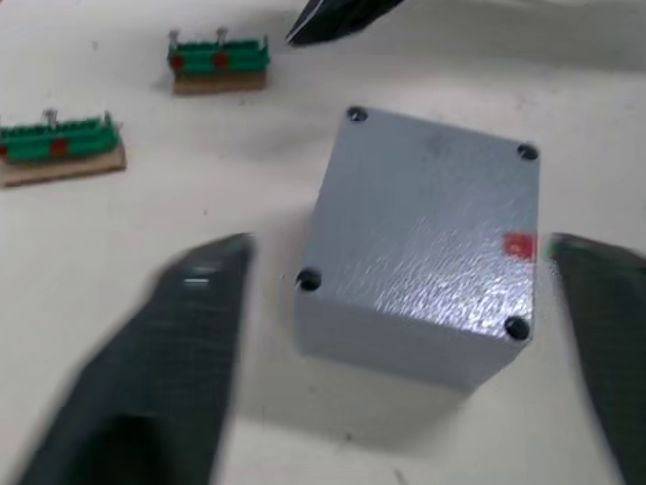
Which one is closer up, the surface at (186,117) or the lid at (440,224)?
the lid at (440,224)

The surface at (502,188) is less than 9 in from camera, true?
yep

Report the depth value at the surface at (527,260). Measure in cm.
16 cm

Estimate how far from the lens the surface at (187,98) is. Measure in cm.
26 cm

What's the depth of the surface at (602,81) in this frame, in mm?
279 mm

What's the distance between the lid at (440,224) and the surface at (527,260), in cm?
3 cm

